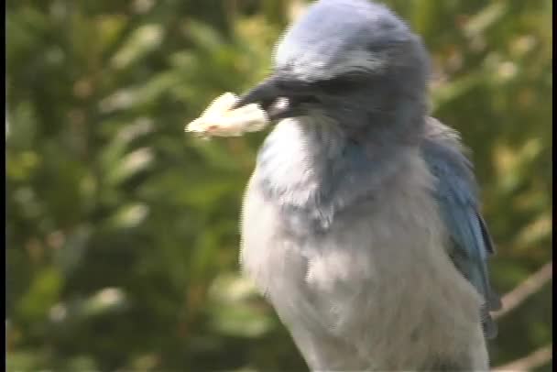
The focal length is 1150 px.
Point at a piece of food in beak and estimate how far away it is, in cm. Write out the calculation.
Pixel: (228, 118)
Opposite edges: (186, 125), (267, 114)
Size in the image = √((267 - 186)² + (125 - 114)²) = 82 px
Actual size ≈ 2.5 cm
Distance from the camera = focal length · actual size / size in the image = 1150 · 2.5 / 82 = 35.1 cm
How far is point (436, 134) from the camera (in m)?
0.40
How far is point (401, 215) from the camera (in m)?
0.38
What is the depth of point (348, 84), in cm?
35.5
